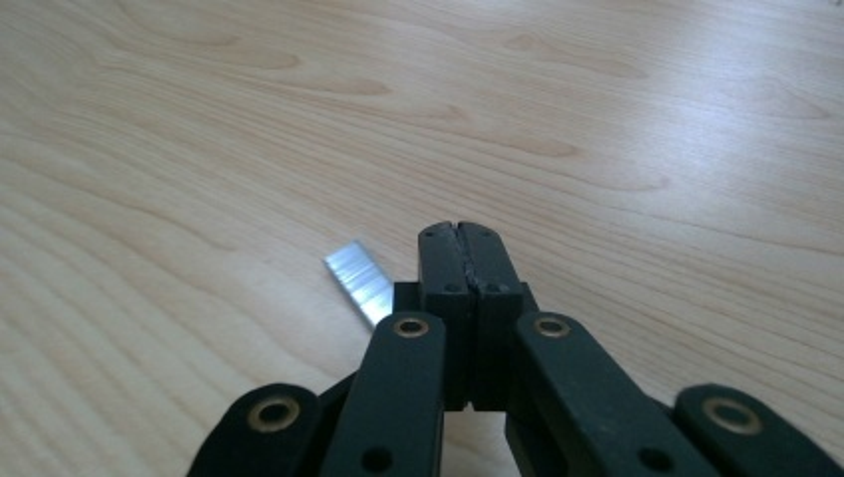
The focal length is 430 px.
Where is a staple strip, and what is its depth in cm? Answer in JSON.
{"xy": [361, 281], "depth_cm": 13.4}
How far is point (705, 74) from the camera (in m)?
0.184
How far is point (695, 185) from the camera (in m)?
0.150
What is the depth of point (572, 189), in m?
0.152
